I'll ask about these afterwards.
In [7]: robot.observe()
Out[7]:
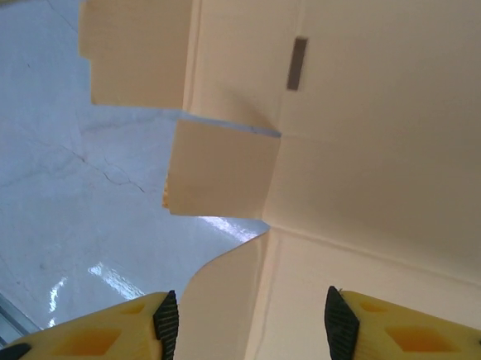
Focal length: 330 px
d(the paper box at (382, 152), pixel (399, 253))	43mm
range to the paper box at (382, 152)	129mm
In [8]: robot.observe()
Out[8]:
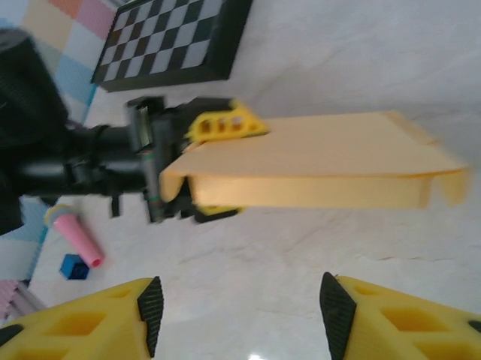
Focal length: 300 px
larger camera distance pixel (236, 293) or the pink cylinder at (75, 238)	the pink cylinder at (75, 238)
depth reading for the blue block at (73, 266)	480mm
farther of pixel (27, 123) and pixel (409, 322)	pixel (27, 123)
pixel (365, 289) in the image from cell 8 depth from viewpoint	77mm
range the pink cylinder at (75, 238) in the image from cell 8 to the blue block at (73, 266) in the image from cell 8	48mm
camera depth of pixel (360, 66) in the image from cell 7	127mm
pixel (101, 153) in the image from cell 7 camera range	204mm
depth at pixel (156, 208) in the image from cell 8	225mm
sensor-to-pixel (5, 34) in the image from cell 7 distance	230mm
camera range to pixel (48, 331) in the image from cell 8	62mm
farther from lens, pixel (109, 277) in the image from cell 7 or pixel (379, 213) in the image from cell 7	pixel (109, 277) in the image from cell 7
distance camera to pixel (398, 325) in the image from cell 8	71mm
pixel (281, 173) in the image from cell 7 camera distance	146mm
